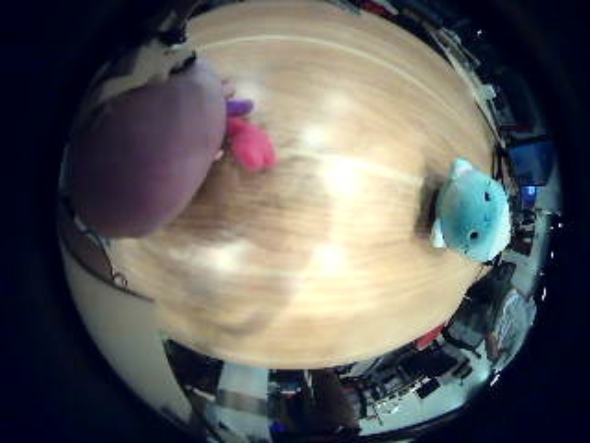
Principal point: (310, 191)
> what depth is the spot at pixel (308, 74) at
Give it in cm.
approximately 10.7 centimeters
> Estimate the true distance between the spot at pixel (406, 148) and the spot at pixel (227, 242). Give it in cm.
approximately 20.1 centimeters
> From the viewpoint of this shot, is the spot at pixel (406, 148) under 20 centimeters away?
yes
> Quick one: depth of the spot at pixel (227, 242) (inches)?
approximately 4.3 inches
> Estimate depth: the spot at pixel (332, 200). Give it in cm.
approximately 11.7 centimeters
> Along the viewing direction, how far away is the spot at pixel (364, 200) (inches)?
approximately 4.8 inches
